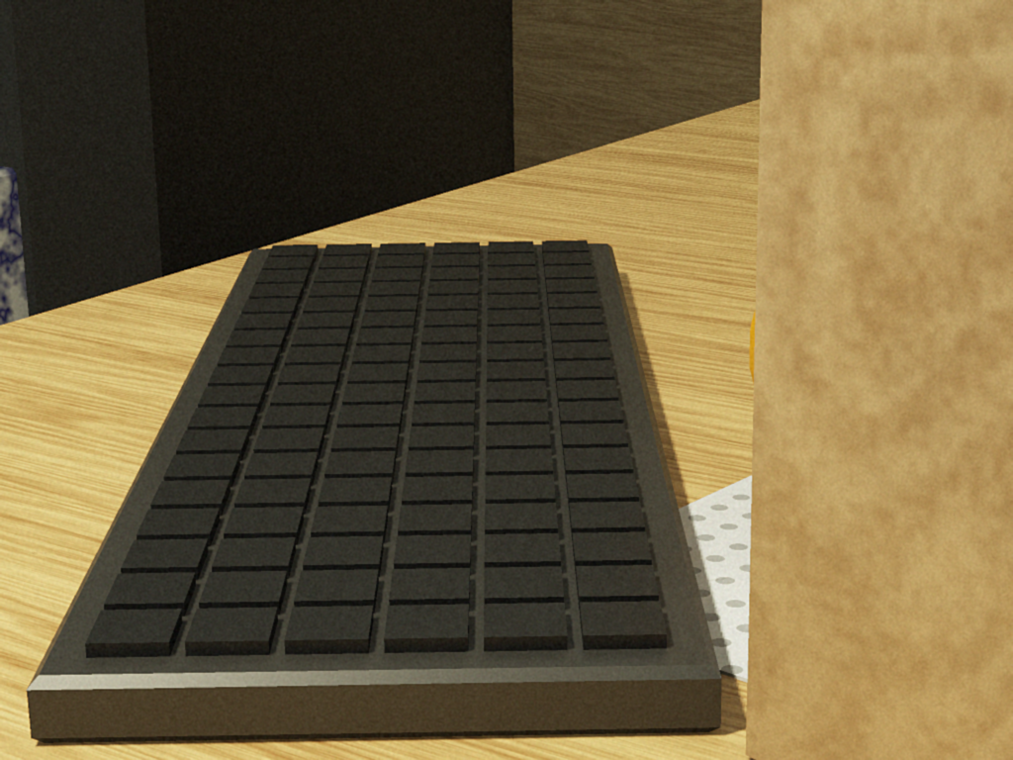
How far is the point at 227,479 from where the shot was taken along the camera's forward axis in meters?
0.473

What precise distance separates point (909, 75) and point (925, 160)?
0.044ft

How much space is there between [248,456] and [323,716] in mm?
130

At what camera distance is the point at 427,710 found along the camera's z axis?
375mm

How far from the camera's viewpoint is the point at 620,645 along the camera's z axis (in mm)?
382

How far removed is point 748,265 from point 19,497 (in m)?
0.321

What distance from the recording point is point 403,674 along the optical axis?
14.75 inches

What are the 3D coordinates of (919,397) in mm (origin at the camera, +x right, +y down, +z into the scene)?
(67, 3, 323)

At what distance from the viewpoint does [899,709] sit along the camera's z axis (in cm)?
34.0

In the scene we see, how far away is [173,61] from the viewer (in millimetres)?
3934

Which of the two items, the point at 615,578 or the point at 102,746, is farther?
the point at 615,578

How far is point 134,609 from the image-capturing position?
400 mm

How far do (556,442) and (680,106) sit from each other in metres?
3.676

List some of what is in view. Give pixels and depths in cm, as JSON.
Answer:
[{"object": "keyboard", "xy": [396, 518], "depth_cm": 45.2}]

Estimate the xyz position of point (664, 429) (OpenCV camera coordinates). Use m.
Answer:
(0.044, 0.014, 0.554)

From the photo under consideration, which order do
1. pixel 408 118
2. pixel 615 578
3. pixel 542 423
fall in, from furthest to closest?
pixel 408 118, pixel 542 423, pixel 615 578

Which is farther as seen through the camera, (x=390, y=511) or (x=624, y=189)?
(x=624, y=189)

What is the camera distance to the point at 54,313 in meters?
0.686
